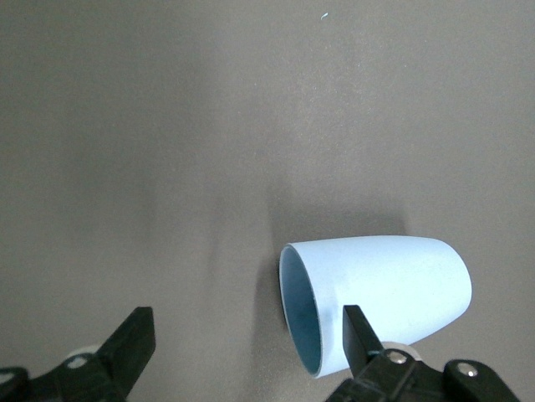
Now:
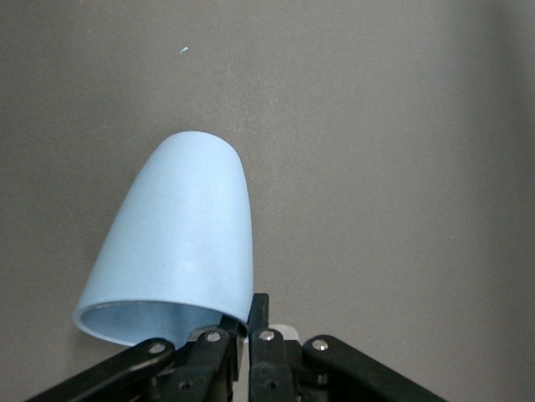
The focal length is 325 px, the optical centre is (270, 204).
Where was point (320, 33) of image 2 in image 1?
[458, 0]
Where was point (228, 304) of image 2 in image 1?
moved
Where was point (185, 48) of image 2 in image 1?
[326, 14]
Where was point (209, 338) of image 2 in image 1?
on the gripper
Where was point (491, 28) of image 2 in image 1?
out of view
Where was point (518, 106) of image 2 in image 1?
out of view
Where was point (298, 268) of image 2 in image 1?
[411, 227]
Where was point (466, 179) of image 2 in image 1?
out of view
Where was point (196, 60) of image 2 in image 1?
[336, 26]
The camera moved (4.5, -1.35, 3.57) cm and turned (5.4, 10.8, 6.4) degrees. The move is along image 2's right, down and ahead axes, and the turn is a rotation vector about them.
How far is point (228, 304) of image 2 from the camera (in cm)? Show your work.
Same point in image 1: it moved, so can't triangulate
Estimated depth: about 13.0 cm
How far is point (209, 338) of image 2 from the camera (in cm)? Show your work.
Same point in image 1: it moves with the camera, so can't triangulate
Estimated depth: about 11.8 cm
